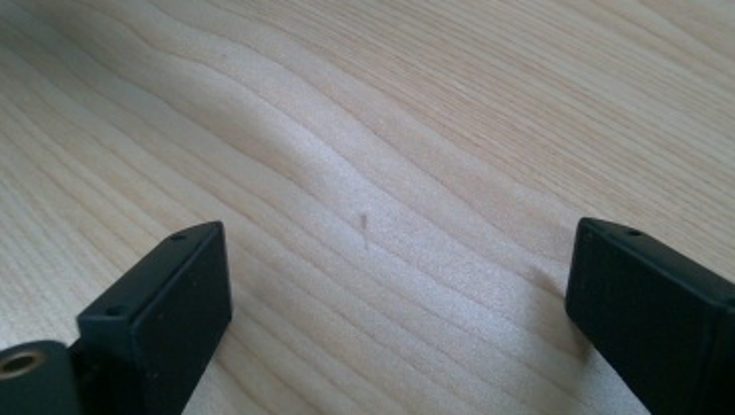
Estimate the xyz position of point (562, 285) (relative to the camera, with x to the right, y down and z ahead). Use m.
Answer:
(0.047, 0.019, 0.106)

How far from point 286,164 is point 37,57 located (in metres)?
0.095

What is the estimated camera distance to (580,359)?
0.097m

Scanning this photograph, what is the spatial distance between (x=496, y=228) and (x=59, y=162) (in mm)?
121

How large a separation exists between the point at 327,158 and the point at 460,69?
0.178 feet

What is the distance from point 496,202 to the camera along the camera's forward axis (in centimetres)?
11.7

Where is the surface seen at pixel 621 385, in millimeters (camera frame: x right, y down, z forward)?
(55, 39, 95)

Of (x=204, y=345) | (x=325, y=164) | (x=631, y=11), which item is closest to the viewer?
(x=204, y=345)

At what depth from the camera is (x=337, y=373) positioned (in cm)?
9.5

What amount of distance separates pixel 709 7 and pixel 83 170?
0.215 metres

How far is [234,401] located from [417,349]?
41 millimetres

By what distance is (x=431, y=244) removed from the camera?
0.111 m

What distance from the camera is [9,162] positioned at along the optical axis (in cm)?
12.1

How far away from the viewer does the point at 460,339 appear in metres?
0.099

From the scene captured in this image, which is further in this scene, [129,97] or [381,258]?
[129,97]

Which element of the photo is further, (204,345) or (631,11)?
(631,11)

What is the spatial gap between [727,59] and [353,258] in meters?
0.143

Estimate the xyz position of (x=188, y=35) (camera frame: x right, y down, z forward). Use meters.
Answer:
(-0.061, -0.058, 0.147)

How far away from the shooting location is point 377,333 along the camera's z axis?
9.9 cm

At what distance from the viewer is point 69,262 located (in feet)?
0.349

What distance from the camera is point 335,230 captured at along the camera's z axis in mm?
112

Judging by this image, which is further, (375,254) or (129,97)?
(129,97)

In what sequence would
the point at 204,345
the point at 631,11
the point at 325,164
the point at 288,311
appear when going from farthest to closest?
the point at 631,11 → the point at 325,164 → the point at 288,311 → the point at 204,345
